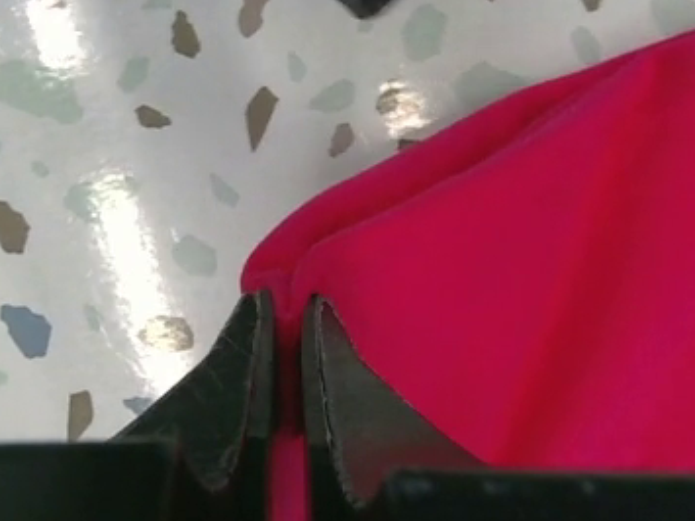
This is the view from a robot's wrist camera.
**Can you tell if the point at column 347, row 445 is closer to the camera than the point at column 91, row 212? Reply YES or NO.**
YES

**Depth to the point at column 202, row 439, please. In centimetres, please.**
approximately 8.0 cm

**How far away from the viewer does the point at column 412, row 157 sit in centimetres?**
approximately 20.3 cm

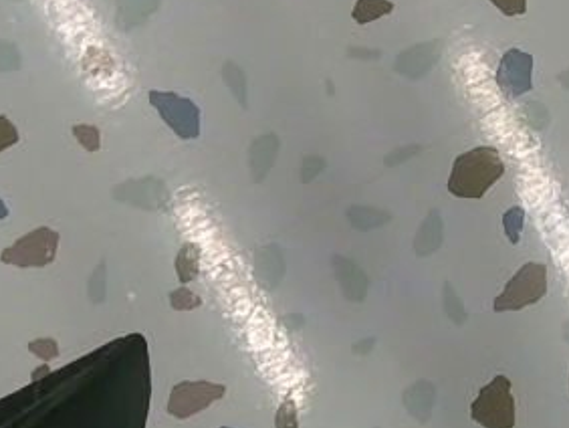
**Depth to the point at column 333, row 95, please. In centimetres, please.**
approximately 25.3 cm

**How far away from the viewer does the point at column 463, row 146 sit in centimetres?**
approximately 24.8 cm

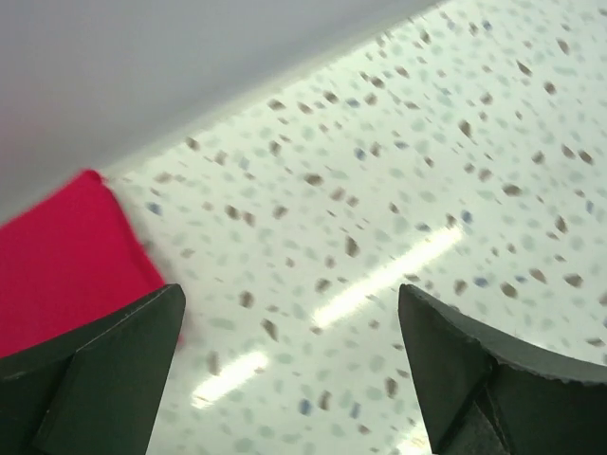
**Depth to the point at column 531, row 409, please. In centimetres, please.**
approximately 6.1 cm

**How far away from the viewer does the point at column 9, row 318 sit in centimetres?**
approximately 41.9 cm

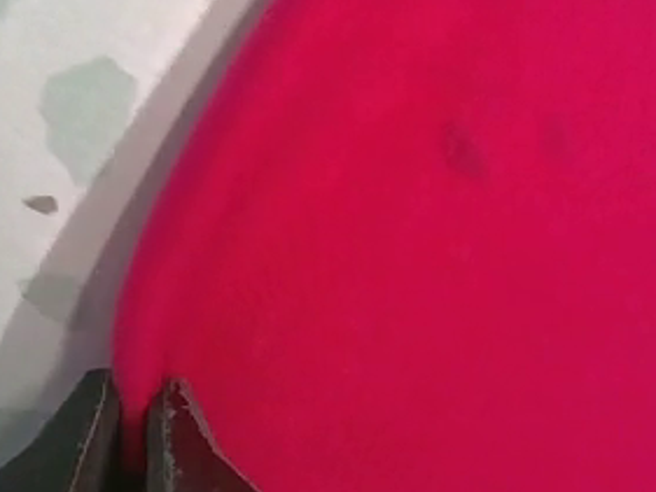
**Depth to the point at column 246, row 213, please. In centimetres, please.**
approximately 15.8 cm

**How far away from the viewer does the point at column 440, row 120 sit in centimetres?**
approximately 17.6 cm

